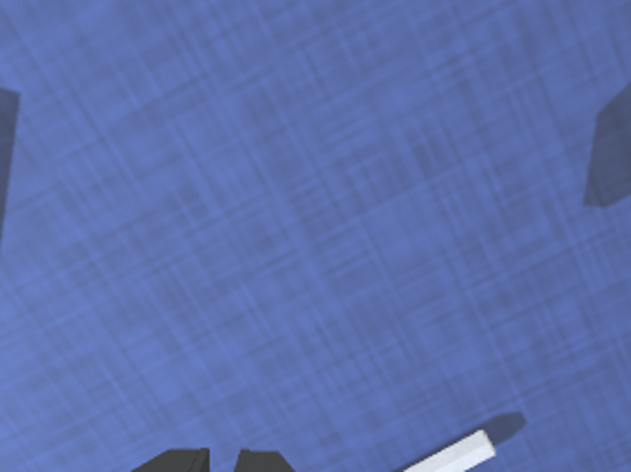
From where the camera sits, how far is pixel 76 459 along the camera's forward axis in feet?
0.49

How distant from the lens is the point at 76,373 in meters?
0.14

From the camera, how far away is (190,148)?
0.13m

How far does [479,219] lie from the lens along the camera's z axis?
134 millimetres

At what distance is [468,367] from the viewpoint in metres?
0.14

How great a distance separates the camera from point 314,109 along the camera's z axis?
131 millimetres

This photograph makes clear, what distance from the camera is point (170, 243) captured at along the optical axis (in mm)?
137
